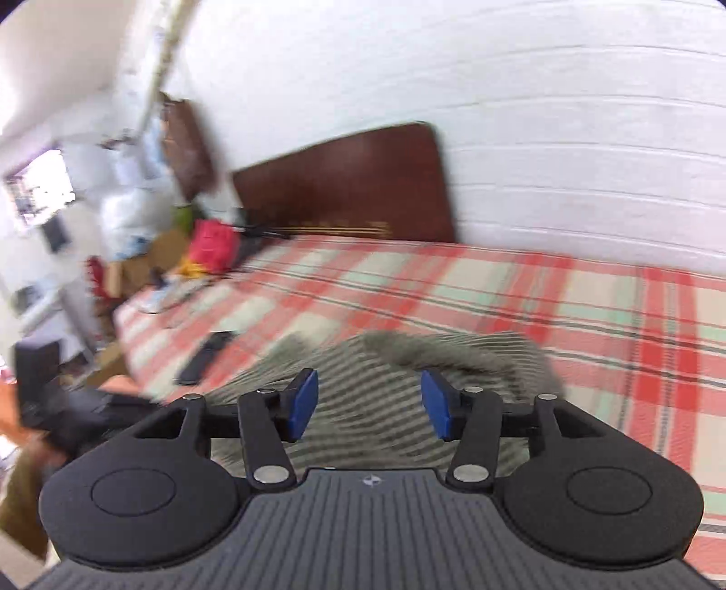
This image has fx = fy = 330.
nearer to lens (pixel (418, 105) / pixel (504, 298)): Pixel (504, 298)
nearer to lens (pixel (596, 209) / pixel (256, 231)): Pixel (596, 209)
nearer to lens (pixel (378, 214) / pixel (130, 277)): Pixel (378, 214)
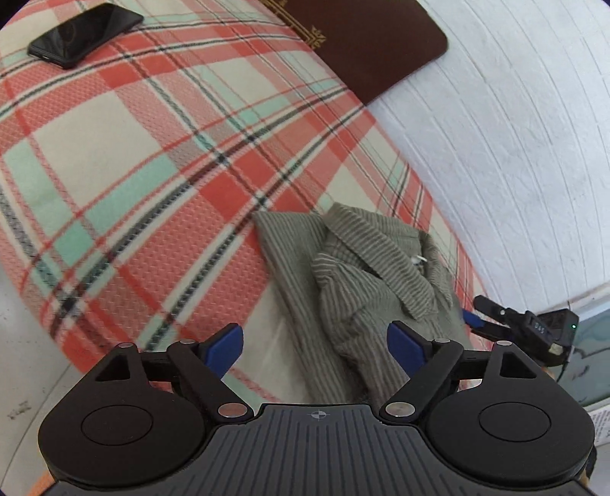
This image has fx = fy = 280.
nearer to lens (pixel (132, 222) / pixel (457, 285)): Pixel (132, 222)
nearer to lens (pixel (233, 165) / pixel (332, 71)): Pixel (233, 165)
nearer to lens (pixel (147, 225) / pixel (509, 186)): Pixel (147, 225)
